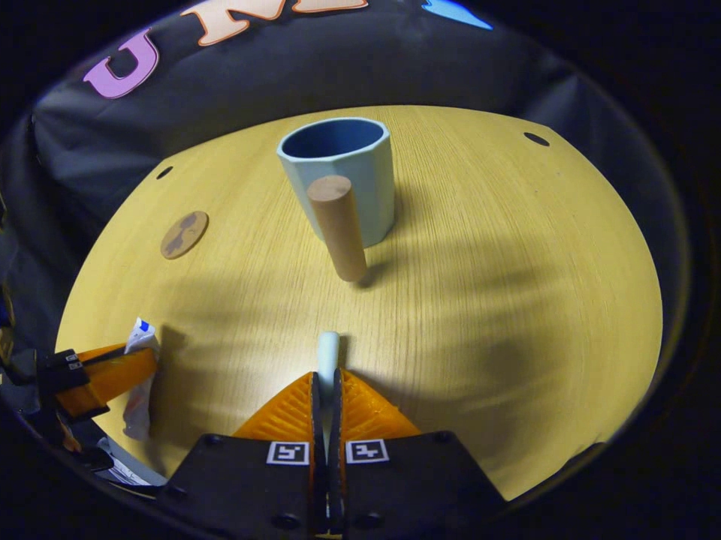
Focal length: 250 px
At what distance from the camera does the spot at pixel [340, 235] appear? about 124 mm
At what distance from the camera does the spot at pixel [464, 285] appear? about 177 mm
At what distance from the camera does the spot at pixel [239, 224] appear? about 252 mm
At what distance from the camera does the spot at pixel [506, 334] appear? about 150 mm
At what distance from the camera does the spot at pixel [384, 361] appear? about 153 mm
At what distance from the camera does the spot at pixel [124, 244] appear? about 294 mm
